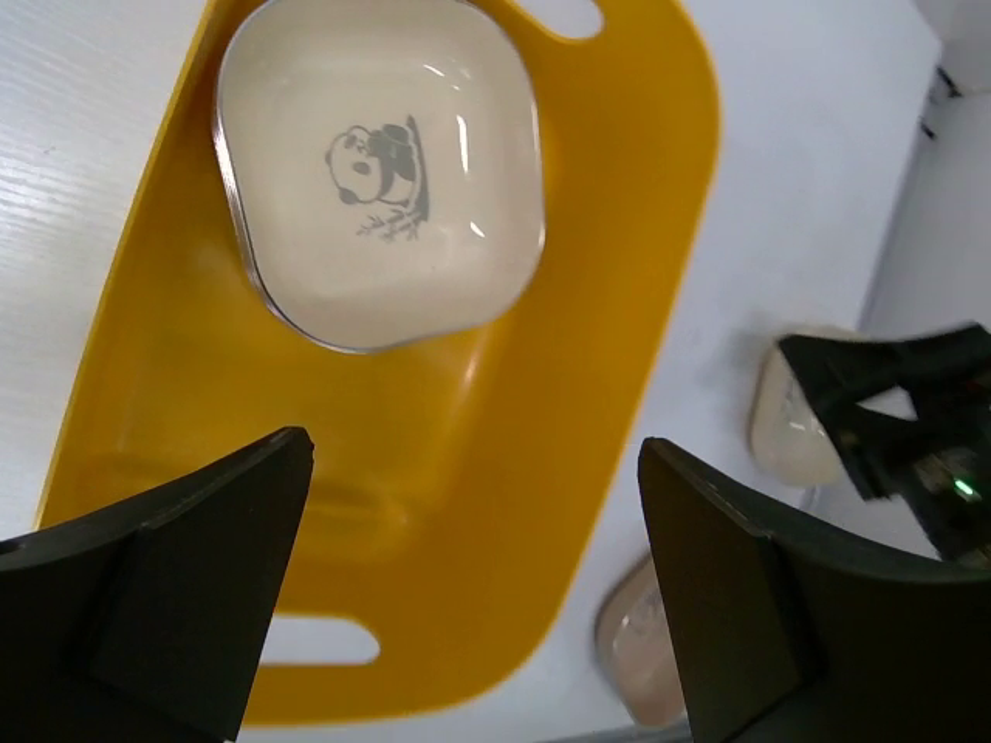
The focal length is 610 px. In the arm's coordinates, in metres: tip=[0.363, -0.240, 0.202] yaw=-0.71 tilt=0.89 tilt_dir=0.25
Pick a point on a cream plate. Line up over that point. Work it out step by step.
Cream plate: at (377, 138)
Spot straight below the gripper: (269, 351)
Error right in the image ≈ 0.043 m
Error up in the image ≈ 0.097 m
Image right, in the arm's axes = (cos(yaw), sin(yaw)) = (cos(-0.71), sin(-0.71)) = (0.758, -0.652)
Image up, in the arm's axes = (-sin(yaw), cos(yaw)) = (0.652, 0.758)
Move = error right * image right + error up * image up = 0.043 * (0.758, -0.652) + 0.097 * (0.652, 0.758) = (0.096, 0.045) m
Goal = tip + move = (0.363, -0.240) + (0.096, 0.045) = (0.459, -0.195) m
Distance to move = sqrt(0.096^2 + 0.045^2) = 0.106 m
Lined up already (within 0.02 m)? 0.106 >= 0.02, so no
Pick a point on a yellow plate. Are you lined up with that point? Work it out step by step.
Yellow plate: at (469, 448)
Spot straight below the gripper: (269, 351)
Error right in the image ≈ 0.109 m
Error up in the image ≈ -0.065 m
Image right, in the arm's axes = (cos(yaw), sin(yaw)) = (cos(-0.71), sin(-0.71)) = (0.758, -0.652)
Image up, in the arm's axes = (-sin(yaw), cos(yaw)) = (0.652, 0.758)
Move = error right * image right + error up * image up = 0.109 * (0.758, -0.652) + (-0.065) * (0.652, 0.758) = (0.040, -0.120) m
Goal = tip + move = (0.363, -0.240) + (0.040, -0.120) = (0.403, -0.360) m
Distance to move = sqrt(0.040^2 + (-0.120)^2) = 0.126 m
Lined up (within 0.02 m)? 0.126 >= 0.02, so no
